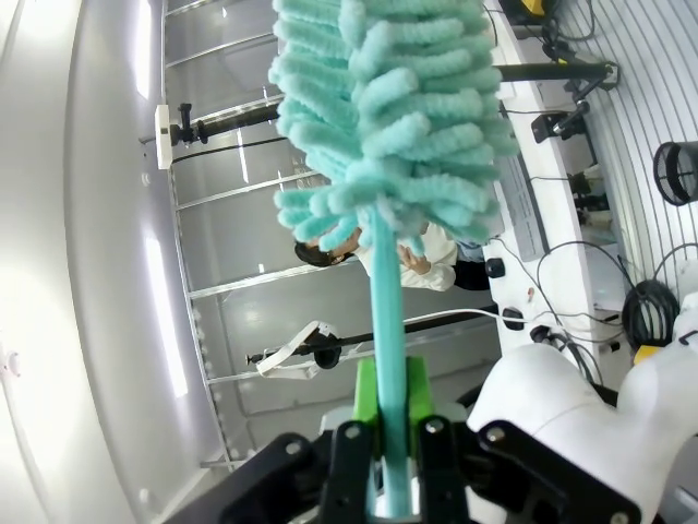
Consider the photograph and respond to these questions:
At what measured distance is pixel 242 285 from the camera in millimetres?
2500

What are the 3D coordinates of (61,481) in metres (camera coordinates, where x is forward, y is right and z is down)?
(1.183, -1.153, 0.869)

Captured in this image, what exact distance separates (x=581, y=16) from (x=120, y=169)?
230.2cm

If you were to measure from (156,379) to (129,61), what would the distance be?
2.07m

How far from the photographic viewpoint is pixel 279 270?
249.4 cm

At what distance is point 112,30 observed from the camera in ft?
6.43

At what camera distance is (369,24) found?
0.11 m

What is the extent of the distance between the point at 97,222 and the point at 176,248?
28.43 inches

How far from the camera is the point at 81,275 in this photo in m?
1.63

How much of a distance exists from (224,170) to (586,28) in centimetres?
234.4

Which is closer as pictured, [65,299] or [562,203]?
[562,203]

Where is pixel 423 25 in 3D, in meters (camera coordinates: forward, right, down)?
(0.106, 0.026, -0.077)

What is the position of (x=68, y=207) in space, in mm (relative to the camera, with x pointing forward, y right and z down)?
(1590, -1315, -311)

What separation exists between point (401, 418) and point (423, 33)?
4.69 inches

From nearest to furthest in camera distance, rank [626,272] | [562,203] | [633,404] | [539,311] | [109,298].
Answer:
[633,404], [626,272], [562,203], [539,311], [109,298]

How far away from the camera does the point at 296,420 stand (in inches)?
98.07

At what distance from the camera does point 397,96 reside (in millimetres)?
104

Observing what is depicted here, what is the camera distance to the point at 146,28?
236.5 cm

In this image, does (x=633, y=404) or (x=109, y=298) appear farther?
(x=109, y=298)

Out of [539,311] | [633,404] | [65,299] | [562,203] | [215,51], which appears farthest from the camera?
[215,51]

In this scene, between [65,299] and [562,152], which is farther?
[65,299]

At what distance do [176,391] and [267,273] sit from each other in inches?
37.09

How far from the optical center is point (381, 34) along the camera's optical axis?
0.10 m
